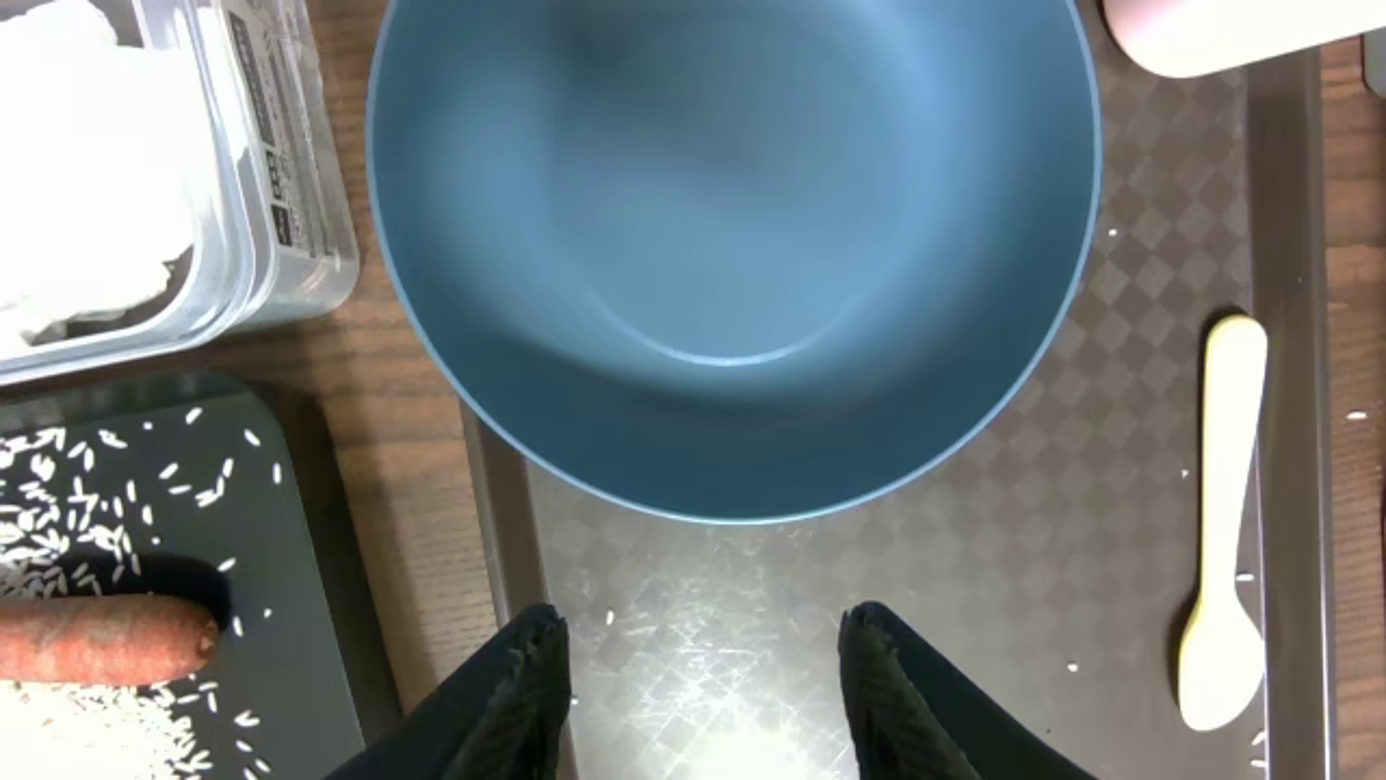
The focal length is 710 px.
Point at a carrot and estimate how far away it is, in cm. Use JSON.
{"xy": [113, 640], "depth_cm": 21.2}
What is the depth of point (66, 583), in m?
0.232
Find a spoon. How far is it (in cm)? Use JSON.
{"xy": [1220, 648], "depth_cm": 26.6}
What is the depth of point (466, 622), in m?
0.249
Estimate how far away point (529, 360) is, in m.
0.218
